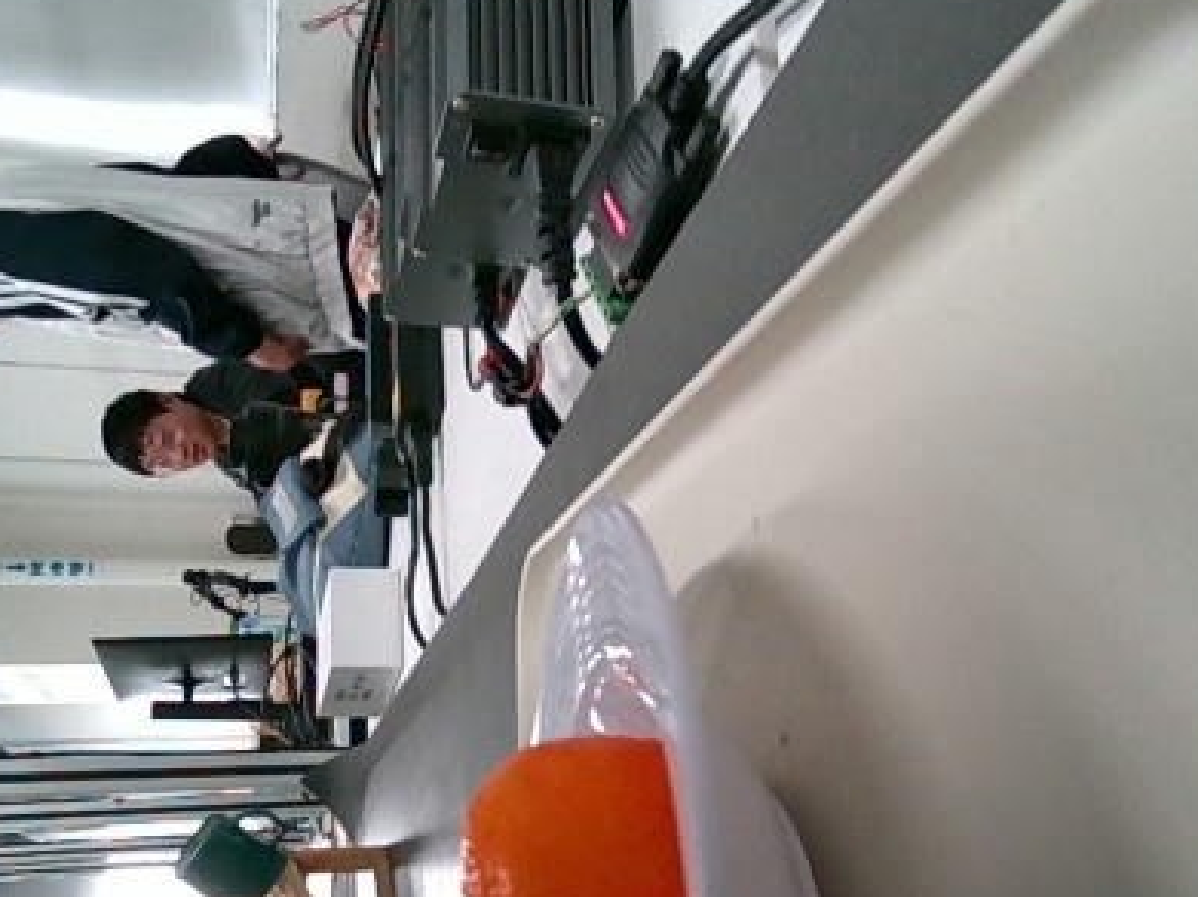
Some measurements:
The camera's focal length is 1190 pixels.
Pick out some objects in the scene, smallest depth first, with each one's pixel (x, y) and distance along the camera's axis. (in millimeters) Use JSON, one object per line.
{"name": "black power adapter", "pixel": [644, 182], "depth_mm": 339}
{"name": "black power adapter", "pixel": [405, 378], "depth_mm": 843}
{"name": "white box", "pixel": [360, 662], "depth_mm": 1042}

